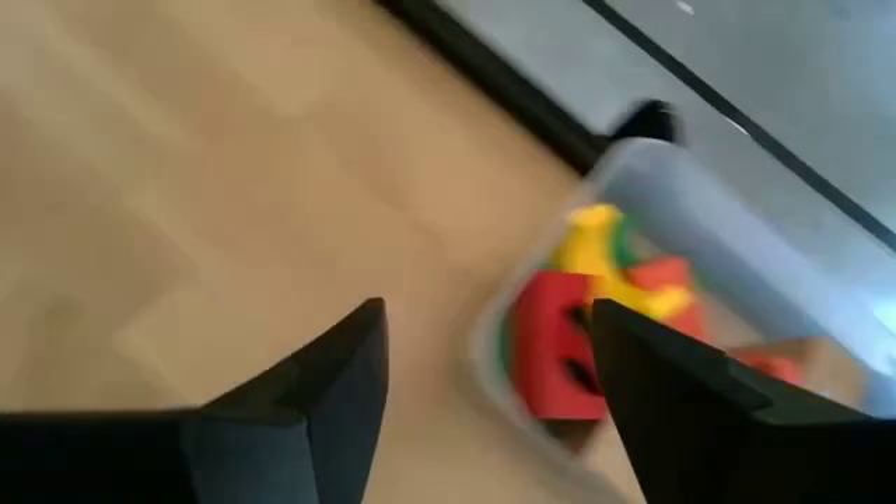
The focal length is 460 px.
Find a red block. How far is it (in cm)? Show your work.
Pixel: (552, 345)
Edges: (543, 272), (564, 419)
Apparent span = sqrt((564 - 543)**2 + (419 - 272)**2) = 148 px
Actual span ~ 5.9 cm
Distance = focal length * actual span / apparent span = 460 * 5.9 / 148 = 18.3 cm
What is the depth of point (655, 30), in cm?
160.9
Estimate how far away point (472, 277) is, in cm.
25.7
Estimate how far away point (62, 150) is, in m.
0.231
